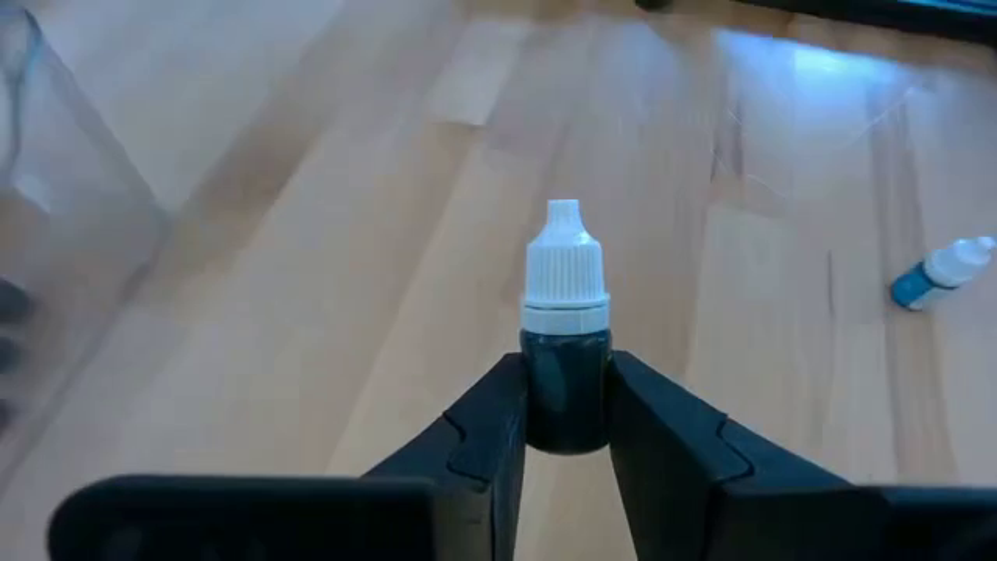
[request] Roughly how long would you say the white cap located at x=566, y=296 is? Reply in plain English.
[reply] It's 2.7 cm long.
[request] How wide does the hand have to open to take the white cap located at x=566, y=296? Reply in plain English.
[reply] That'd be about 1.5 cm.
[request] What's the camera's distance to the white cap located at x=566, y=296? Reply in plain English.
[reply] Roughly 9.6 cm from the viewpoint.
